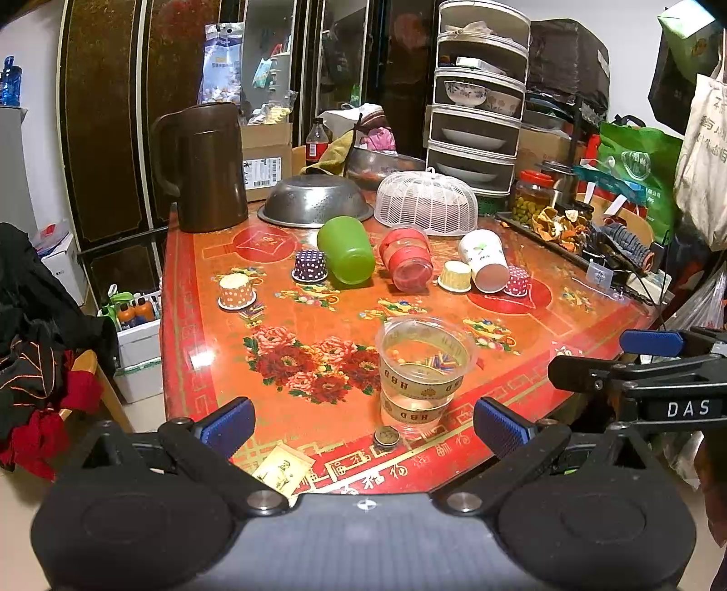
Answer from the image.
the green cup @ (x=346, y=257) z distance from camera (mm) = 421
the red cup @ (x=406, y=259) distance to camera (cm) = 41.4
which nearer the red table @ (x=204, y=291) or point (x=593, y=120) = red table @ (x=204, y=291)
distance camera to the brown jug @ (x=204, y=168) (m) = 0.549
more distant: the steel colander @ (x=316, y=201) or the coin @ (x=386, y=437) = steel colander
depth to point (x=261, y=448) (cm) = 24.6
